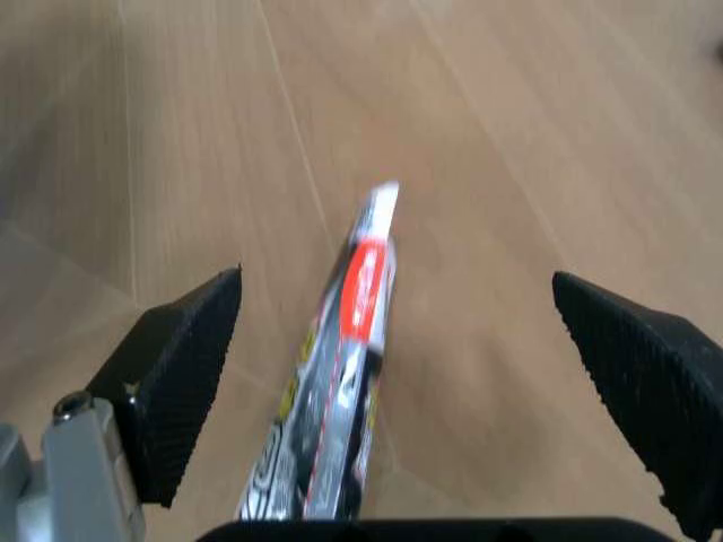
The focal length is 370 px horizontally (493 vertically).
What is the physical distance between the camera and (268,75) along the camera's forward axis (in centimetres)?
31.6

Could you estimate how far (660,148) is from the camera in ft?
0.821

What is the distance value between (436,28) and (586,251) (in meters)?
0.191

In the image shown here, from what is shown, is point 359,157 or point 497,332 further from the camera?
point 359,157

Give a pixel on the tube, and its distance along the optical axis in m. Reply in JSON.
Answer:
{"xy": [339, 374], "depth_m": 0.162}

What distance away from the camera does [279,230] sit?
0.255 m

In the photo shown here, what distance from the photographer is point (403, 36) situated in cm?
31.8

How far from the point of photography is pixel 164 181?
0.282 m

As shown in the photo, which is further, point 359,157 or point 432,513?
point 359,157

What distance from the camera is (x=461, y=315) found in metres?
0.220

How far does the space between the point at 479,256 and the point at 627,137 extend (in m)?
0.133

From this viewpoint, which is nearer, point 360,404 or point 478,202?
point 360,404

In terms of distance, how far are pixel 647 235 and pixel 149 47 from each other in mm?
428

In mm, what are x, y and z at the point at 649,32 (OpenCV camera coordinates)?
(237, -146, 292)

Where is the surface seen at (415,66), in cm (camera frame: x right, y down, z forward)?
(4.8, -13.0, 30.3)

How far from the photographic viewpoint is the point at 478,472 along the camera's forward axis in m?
0.187

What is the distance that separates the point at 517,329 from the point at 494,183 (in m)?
0.081

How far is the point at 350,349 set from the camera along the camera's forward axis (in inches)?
6.43
